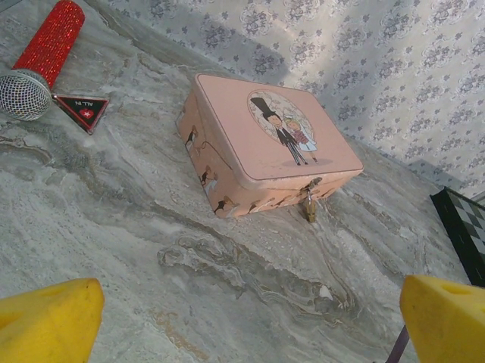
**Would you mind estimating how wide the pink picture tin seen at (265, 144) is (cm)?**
Around 27.2 centimetres across.

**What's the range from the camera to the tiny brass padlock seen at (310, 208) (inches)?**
It's 17.1 inches away.

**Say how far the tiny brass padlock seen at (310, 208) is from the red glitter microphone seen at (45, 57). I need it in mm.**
It's about 388 millimetres.

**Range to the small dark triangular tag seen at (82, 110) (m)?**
Around 0.362 metres.

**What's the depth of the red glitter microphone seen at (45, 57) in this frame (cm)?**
Looks like 34.5 centimetres.

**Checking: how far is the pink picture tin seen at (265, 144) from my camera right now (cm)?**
Roughly 37.3 centimetres.

